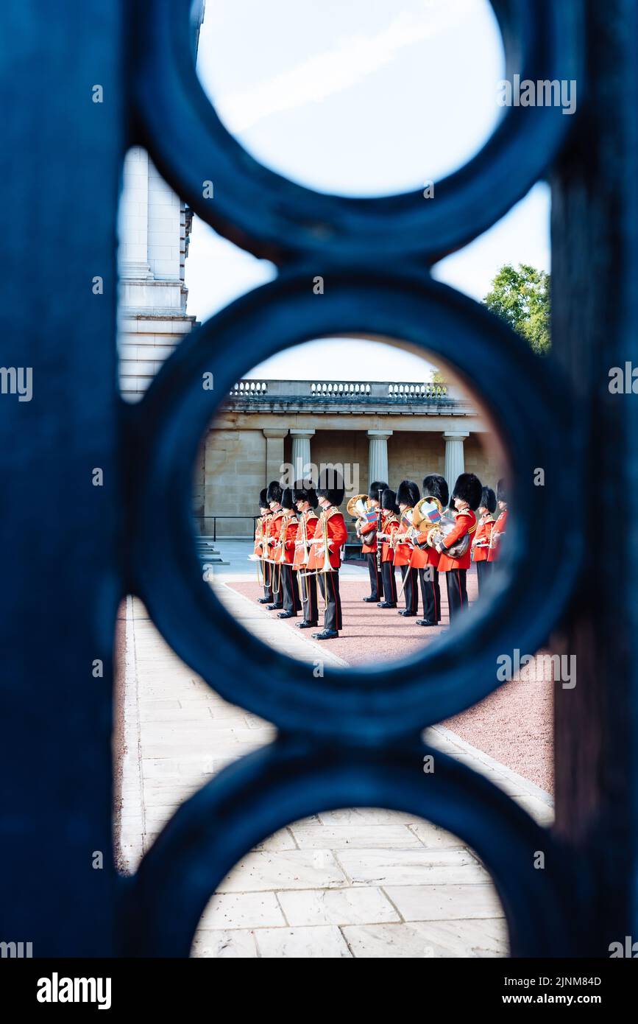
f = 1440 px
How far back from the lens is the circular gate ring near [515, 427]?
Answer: 43.9 centimeters
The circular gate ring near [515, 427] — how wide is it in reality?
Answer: 14.0 centimeters
